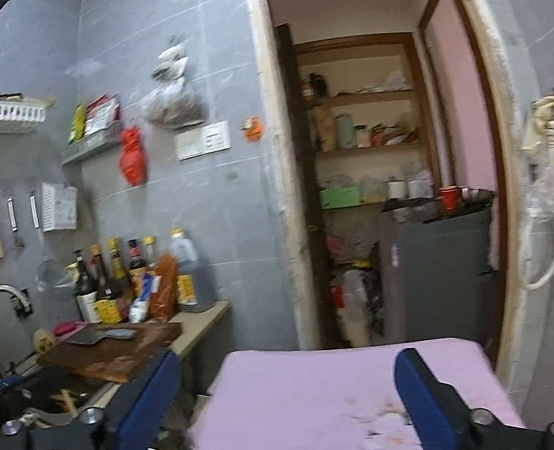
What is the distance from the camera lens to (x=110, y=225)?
101.7 cm

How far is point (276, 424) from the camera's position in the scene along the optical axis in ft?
1.248

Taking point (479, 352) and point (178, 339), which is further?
point (178, 339)

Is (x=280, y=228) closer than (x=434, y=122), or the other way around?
(x=280, y=228)

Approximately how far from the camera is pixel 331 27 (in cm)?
187.0

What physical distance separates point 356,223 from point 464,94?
1.127m

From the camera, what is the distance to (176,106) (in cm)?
81.0

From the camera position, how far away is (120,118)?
3.125 feet

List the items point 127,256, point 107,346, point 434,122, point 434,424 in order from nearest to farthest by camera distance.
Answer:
point 434,424 → point 107,346 → point 127,256 → point 434,122

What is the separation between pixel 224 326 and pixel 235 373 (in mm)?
464

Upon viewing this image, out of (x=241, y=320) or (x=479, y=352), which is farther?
(x=241, y=320)

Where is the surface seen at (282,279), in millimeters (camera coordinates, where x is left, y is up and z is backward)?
(-15, -162, -915)

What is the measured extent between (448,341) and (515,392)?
28.32 inches

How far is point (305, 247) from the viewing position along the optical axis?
92.7 cm

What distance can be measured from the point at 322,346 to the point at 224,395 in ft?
1.959

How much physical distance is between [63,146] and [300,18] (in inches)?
71.16

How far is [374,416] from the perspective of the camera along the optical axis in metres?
0.364

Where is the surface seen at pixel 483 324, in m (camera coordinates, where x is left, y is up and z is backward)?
(-0.936, -0.416, -1.124)

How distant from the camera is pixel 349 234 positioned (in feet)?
6.851

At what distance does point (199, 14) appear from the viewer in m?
0.843

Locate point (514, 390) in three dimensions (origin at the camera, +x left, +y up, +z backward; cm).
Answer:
(-87.6, -56.6, -76.1)

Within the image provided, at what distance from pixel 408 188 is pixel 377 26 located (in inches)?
47.05

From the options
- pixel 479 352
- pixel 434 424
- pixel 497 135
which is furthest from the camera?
pixel 497 135
